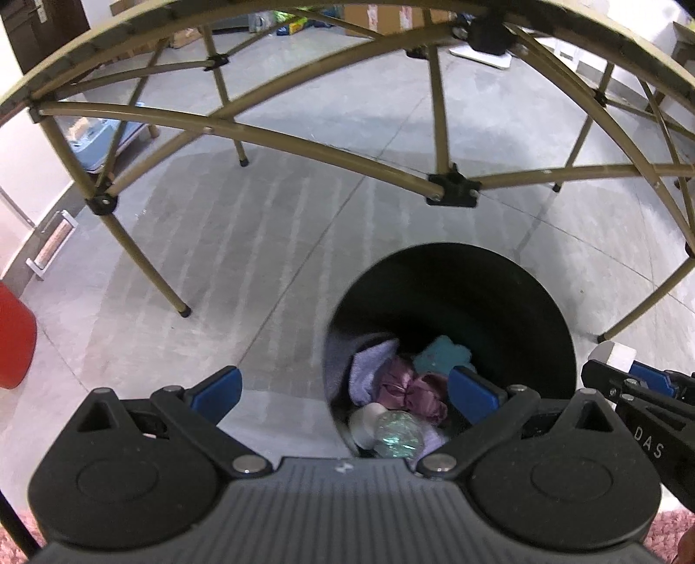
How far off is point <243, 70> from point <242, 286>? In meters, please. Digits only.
1.144
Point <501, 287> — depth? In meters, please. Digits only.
0.301
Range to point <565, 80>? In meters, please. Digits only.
0.145
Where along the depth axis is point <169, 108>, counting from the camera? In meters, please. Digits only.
1.024
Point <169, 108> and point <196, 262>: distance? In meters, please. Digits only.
0.885
